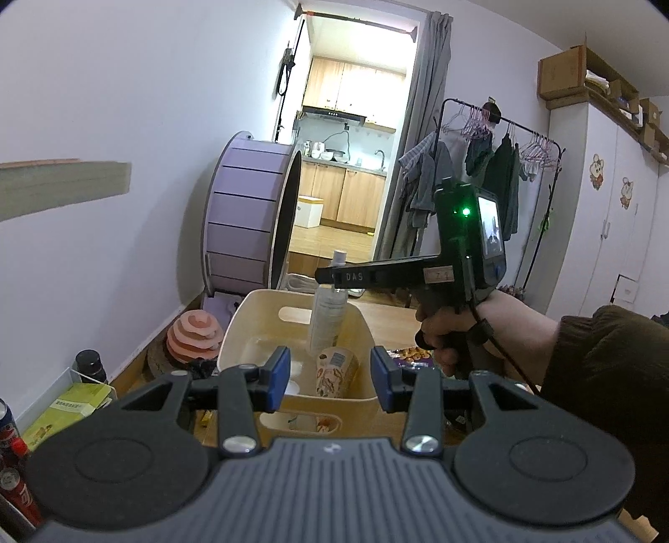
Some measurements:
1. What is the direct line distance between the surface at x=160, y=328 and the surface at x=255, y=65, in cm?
Estimated: 145.6 cm.
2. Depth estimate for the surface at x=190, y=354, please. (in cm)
The camera is 98.2 cm from the surface at x=190, y=354.
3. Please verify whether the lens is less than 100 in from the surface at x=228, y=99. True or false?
True
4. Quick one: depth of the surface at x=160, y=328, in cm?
108.9 cm from the camera.
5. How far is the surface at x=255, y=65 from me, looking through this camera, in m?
The camera is 1.410 m from the surface at x=255, y=65.
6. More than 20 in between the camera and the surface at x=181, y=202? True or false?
True
